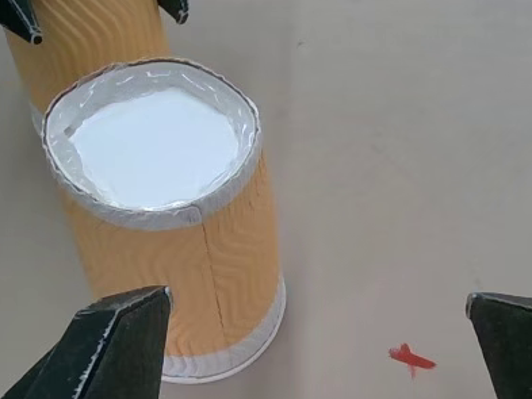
How far does the paper cup seen at (150, 141) extend at its longest, in millimetres? Leave out the unit.
Answer: 104
The paper cup seen at (150, 141) width, in millimetres? Leave out the unit.
Answer: 58
